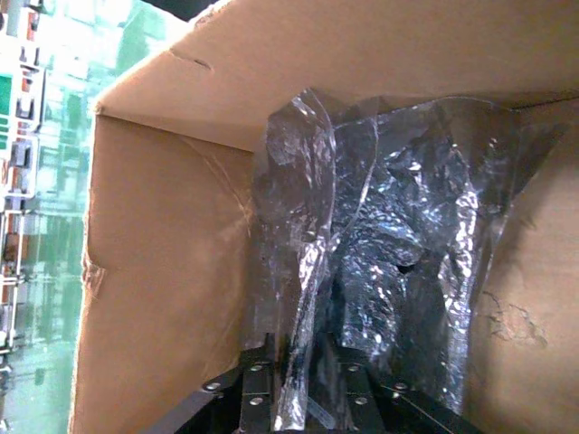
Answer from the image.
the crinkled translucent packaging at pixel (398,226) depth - 18.7 centimeters.
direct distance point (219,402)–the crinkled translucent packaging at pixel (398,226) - 12.0 centimeters.
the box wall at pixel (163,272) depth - 25.3 centimeters.
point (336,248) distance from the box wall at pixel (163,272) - 13.2 centimeters.
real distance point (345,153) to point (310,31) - 8.3 centimeters.
